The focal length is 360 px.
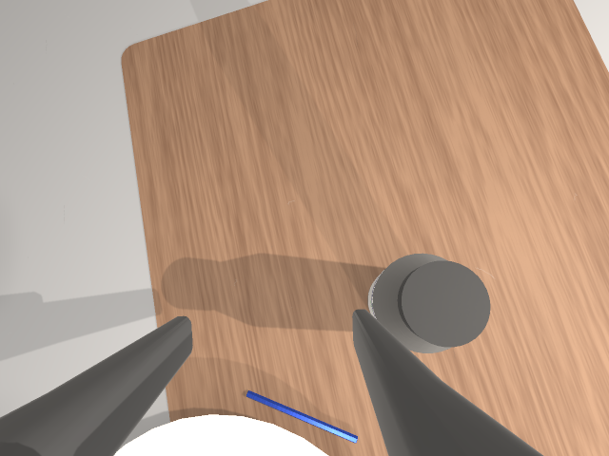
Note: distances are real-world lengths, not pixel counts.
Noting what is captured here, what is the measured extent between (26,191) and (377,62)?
1.092 feet

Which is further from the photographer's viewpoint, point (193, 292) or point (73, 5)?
point (73, 5)

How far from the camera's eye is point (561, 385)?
237 mm

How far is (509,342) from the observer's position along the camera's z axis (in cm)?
24.7

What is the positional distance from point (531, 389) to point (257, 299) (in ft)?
0.650

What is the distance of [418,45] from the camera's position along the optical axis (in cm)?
29.9

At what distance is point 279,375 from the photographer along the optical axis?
264 millimetres

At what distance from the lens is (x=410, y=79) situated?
295 millimetres

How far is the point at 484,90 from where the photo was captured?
11.17 inches

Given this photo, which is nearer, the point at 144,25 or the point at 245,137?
the point at 245,137

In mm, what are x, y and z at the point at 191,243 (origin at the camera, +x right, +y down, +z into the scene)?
(-92, 13, 294)

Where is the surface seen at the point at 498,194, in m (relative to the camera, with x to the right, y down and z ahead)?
(0.144, -0.025, 0.267)

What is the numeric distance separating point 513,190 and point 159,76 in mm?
315

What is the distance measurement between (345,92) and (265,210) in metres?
0.119

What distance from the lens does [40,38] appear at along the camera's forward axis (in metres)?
0.360

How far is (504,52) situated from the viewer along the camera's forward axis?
11.32 inches

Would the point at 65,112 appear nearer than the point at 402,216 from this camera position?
No
